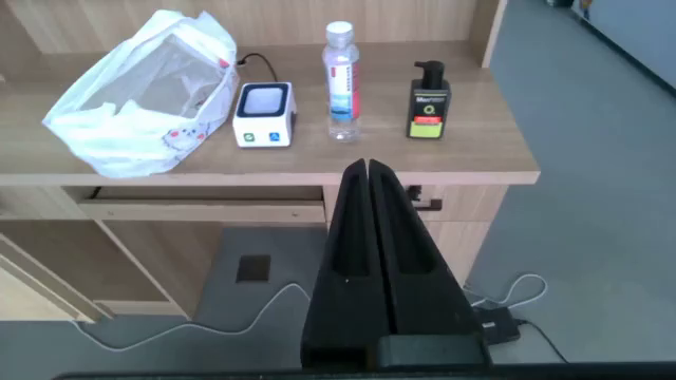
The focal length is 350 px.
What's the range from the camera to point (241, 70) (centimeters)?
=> 76.7 cm.
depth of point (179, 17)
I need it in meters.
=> 0.630 m.
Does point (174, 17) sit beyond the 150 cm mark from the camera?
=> No.
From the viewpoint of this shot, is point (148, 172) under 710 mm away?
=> Yes.
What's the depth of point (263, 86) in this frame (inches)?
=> 24.4 in.
